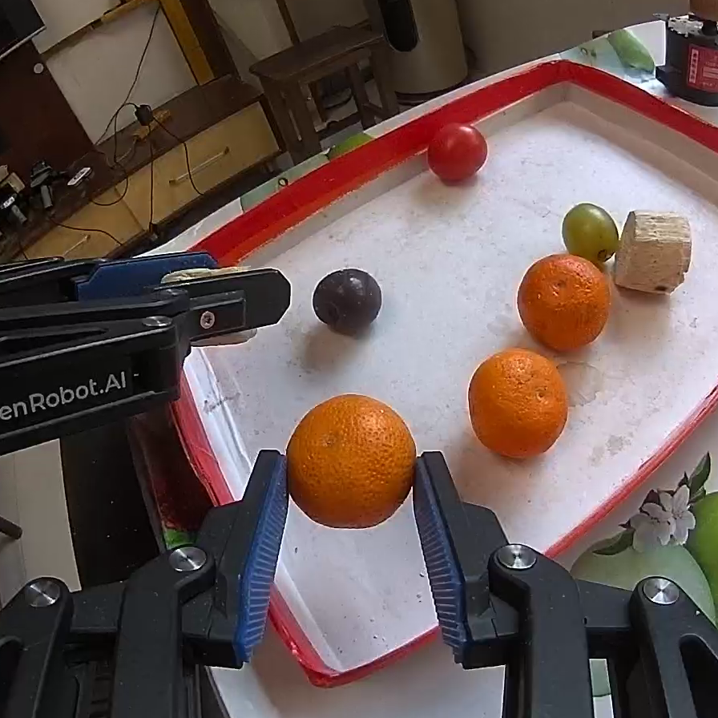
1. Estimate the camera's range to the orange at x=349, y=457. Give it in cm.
Approximately 11.2 centimetres.
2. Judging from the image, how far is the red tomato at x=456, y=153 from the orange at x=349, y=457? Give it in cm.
Approximately 19.0 centimetres.
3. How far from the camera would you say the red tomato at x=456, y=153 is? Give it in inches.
Approximately 9.6 inches.
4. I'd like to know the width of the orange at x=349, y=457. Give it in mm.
Approximately 31 millimetres.
